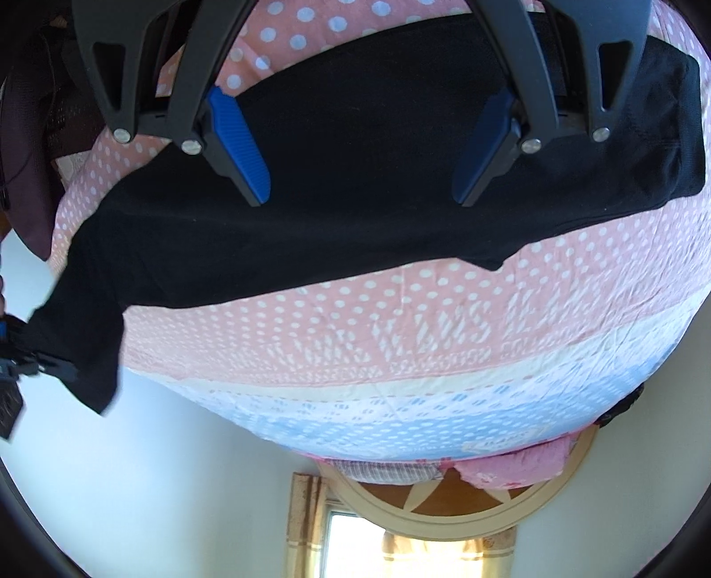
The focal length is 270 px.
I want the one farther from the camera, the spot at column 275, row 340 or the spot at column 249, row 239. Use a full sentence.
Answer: Out of the spot at column 275, row 340 and the spot at column 249, row 239, the one further from the camera is the spot at column 275, row 340.
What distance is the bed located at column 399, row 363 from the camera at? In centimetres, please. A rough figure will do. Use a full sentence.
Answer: The bed located at column 399, row 363 is at a depth of 34 cm.
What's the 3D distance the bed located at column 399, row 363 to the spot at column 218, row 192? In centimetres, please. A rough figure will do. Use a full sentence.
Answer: As the crow flies, the bed located at column 399, row 363 to the spot at column 218, row 192 is 29 cm.
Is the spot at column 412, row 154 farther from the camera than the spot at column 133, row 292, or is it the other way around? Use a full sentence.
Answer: As for the spot at column 412, row 154 and the spot at column 133, row 292, the farther away is the spot at column 133, row 292.
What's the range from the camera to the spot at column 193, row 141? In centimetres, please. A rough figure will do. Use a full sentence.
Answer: Seen from the camera, the spot at column 193, row 141 lies at a depth of 6 cm.
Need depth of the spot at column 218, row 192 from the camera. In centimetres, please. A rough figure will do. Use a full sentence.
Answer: Relative to the camera, the spot at column 218, row 192 sits at a depth of 17 cm.
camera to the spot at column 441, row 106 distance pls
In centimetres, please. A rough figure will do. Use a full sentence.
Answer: The estimated depth of the spot at column 441, row 106 from the camera is 13 cm.
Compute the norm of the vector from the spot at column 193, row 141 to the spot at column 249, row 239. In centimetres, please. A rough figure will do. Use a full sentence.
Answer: The spot at column 249, row 239 lies at a distance from the spot at column 193, row 141 of about 14 cm.
